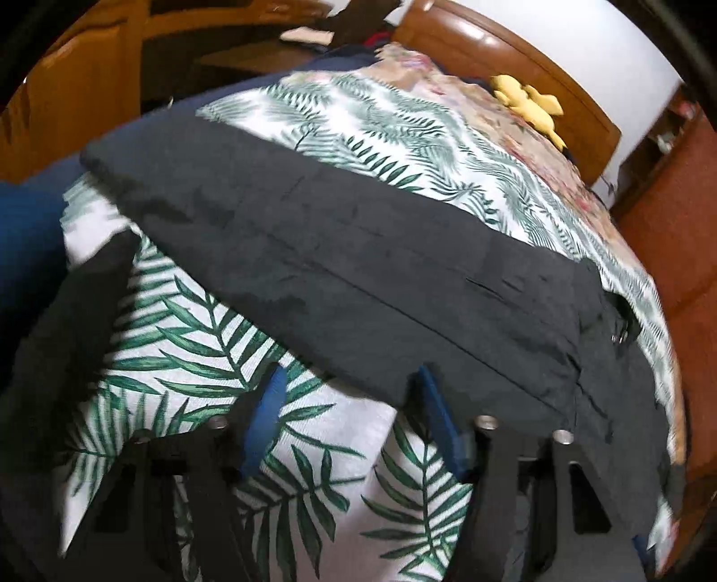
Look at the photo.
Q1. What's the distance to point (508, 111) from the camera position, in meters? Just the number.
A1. 0.835

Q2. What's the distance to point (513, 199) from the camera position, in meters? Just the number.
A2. 0.289

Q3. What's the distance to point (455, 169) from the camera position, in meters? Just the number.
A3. 0.264

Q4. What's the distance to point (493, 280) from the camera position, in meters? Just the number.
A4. 0.161

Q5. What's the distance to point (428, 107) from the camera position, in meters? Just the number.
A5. 0.409

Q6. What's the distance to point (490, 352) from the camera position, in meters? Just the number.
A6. 0.133

